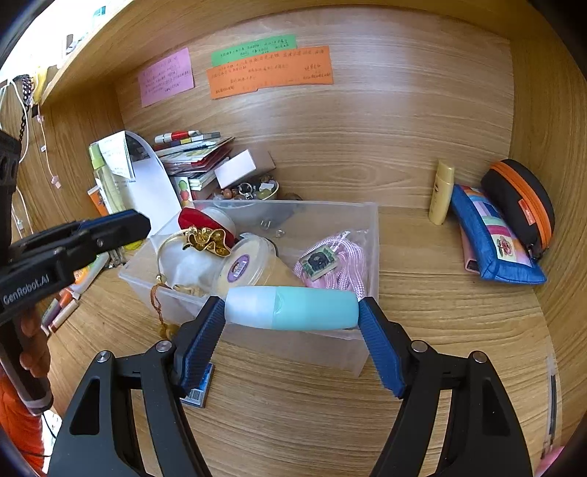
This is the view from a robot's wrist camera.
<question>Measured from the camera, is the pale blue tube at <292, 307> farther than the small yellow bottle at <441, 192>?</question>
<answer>no</answer>
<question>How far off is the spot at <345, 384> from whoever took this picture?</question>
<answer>6.4 inches</answer>
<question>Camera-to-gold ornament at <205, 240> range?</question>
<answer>8.0 inches</answer>
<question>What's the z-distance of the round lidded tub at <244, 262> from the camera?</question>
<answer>7.5 inches</answer>
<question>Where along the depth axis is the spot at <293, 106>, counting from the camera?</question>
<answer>12.1 inches</answer>
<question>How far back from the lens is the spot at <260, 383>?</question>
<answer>6.8 inches</answer>
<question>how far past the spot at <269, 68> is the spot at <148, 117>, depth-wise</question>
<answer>3.4 inches</answer>
